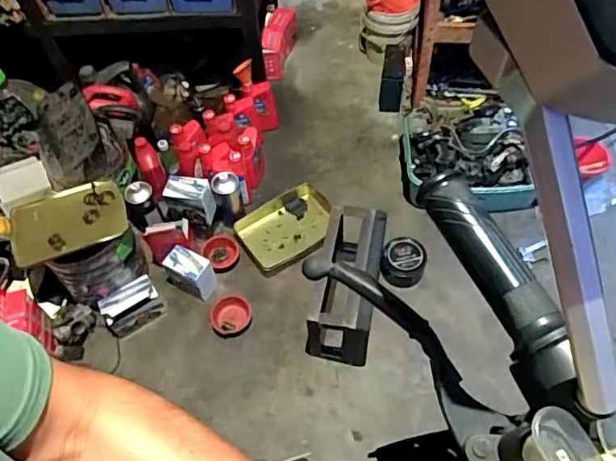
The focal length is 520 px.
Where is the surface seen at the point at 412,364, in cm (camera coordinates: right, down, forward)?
(29.1, 37.6, 146.0)

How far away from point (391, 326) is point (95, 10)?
1409 millimetres

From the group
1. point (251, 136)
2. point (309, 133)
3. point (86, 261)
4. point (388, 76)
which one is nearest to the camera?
point (86, 261)

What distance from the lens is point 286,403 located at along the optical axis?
1.423 metres

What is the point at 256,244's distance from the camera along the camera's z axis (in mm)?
1733

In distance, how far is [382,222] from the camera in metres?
1.463

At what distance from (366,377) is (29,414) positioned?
1214 millimetres

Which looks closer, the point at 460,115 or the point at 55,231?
the point at 55,231

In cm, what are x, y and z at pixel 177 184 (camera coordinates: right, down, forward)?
(-39.7, -14.1, 155.0)

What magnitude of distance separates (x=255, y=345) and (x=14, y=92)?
1078 millimetres

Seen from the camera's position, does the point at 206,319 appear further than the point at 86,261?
Yes

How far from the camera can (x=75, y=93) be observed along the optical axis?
1416 mm

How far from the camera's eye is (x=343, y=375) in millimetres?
1443

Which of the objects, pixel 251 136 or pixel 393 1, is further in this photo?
pixel 393 1

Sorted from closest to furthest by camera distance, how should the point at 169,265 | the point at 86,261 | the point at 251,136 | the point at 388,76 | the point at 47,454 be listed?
the point at 47,454, the point at 86,261, the point at 169,265, the point at 251,136, the point at 388,76

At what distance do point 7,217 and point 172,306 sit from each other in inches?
23.24

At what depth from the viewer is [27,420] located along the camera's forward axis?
0.292 meters

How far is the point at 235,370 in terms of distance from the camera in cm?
148.2

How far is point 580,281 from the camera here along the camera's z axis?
22.0cm

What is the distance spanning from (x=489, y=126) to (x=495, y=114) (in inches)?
2.58

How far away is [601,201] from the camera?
175.5 cm

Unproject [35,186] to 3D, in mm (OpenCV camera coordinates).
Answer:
(-854, -138, 1573)

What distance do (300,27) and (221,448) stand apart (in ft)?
7.295
